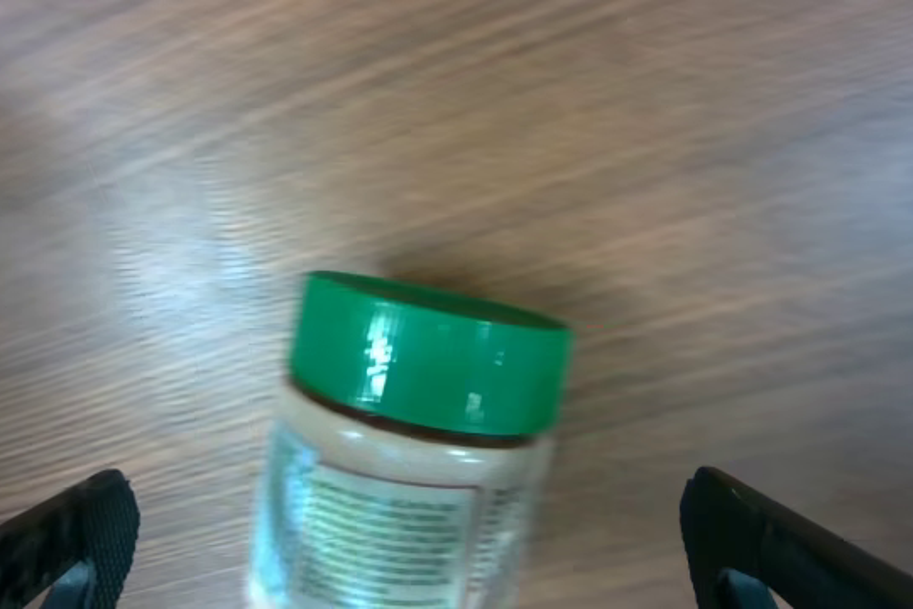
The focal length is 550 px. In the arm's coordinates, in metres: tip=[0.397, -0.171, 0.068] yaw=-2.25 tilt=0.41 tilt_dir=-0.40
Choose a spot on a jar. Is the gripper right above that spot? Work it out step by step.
Jar: pixel (416, 408)
Spot straight below the gripper: (418, 461)
Offset right in the image: about -0.001 m
Offset up in the image: about 0.011 m
Image right, in the arm's axes = (cos(yaw), sin(yaw)) = (cos(-2.25), sin(-2.25)) = (-0.628, -0.778)
Image up, in the arm's axes = (-sin(yaw), cos(yaw)) = (0.778, -0.628)
Move = offset right * image right + offset up * image up = -0.001 * (-0.628, -0.778) + 0.011 * (0.778, -0.628) = (0.009, -0.006) m
Goal = tip + move = (0.397, -0.171) + (0.009, -0.006) = (0.406, -0.177) m
Distance to move = sqrt(0.009^2 + (-0.006)^2) = 0.011 m
Lined up (within 0.02 m)? 0.011 < 0.02, so yes
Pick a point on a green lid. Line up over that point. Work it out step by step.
Green lid: pixel (442, 361)
Spot straight below the gripper: (418, 461)
Offset right in the image: about 0.004 m
Offset up in the image: about 0.021 m
Image right, in the arm's axes = (cos(yaw), sin(yaw)) = (cos(-2.25), sin(-2.25)) = (-0.628, -0.778)
Image up, in the arm's axes = (-sin(yaw), cos(yaw)) = (0.778, -0.628)
Move = offset right * image right + offset up * image up = 0.004 * (-0.628, -0.778) + 0.021 * (0.778, -0.628) = (0.014, -0.016) m
Goal = tip + move = (0.397, -0.171) + (0.014, -0.016) = (0.411, -0.187) m
Distance to move = sqrt(0.014^2 + (-0.016)^2) = 0.021 m
Lined up already (within 0.02 m)? 0.021 >= 0.02, so no
